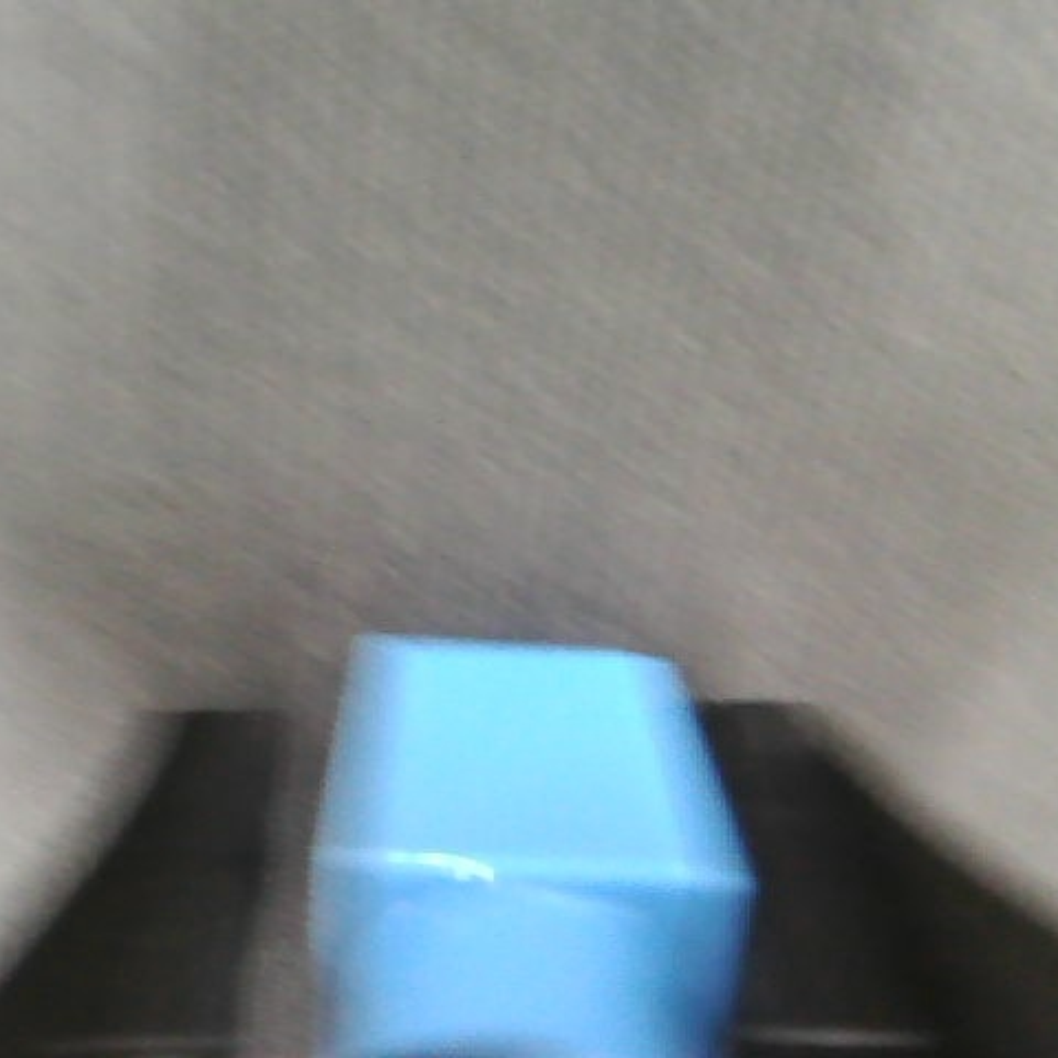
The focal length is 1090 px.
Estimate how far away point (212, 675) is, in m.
0.123
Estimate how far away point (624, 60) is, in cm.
9.9
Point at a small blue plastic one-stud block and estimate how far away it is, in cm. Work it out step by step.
Location: (536, 887)
Opposite edges: (316, 846), (741, 846)
Size in the image = 741 - 316 = 425 px
Physical size ≈ 3.4 cm
Distance from the camera = focal length × physical size / size in the image = 1090 × 3.4 / 425 = 8.7 cm
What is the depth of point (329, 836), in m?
0.086
